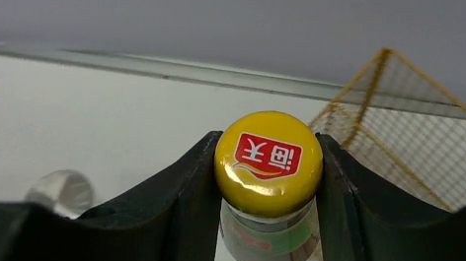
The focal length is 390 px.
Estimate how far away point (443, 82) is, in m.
0.62
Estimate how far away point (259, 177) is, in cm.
11.2
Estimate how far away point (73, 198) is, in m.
0.39
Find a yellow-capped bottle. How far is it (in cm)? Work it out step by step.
Pixel: (268, 156)
Edge pixels: (223, 195), (313, 195)
Apparent span = 313 - 223 = 90 px
Actual span ~ 2.6 cm
Distance from the camera = focal length * actual span / apparent span = 390 * 2.6 / 90 = 11.3 cm
